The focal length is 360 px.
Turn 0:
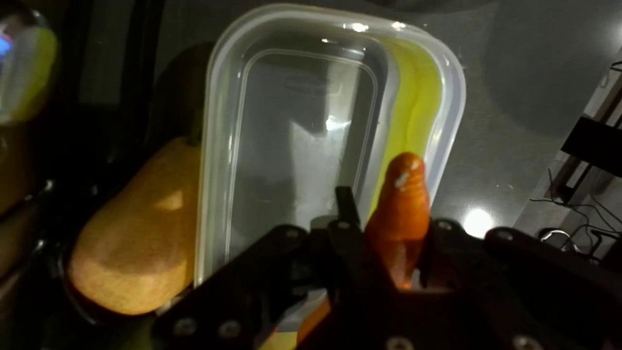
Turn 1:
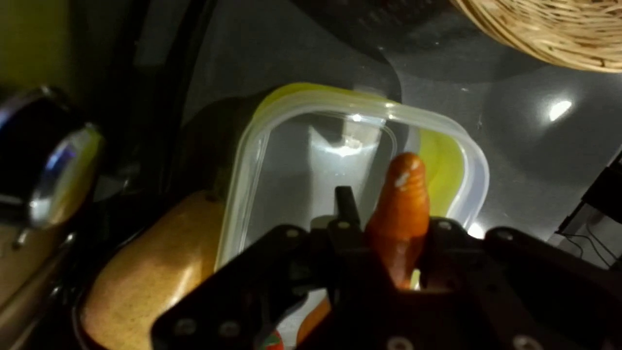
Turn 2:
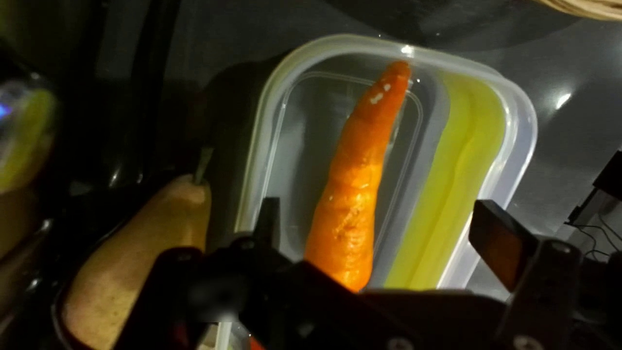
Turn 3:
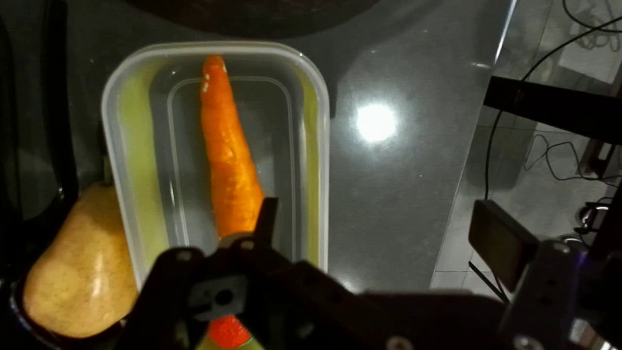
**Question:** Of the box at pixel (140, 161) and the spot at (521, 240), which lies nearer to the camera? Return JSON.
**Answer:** {"estimate": "spot at (521, 240)"}

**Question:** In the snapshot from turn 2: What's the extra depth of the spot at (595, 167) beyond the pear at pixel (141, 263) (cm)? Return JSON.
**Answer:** {"estimate_cm": 8.6}

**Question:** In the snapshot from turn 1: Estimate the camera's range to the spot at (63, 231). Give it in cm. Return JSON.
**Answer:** {"estimate_cm": 15.1}

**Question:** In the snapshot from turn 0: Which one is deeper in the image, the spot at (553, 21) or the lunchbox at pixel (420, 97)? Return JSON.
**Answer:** {"estimate": "spot at (553, 21)"}

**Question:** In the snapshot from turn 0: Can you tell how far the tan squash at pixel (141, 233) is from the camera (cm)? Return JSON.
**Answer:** {"estimate_cm": 17.6}

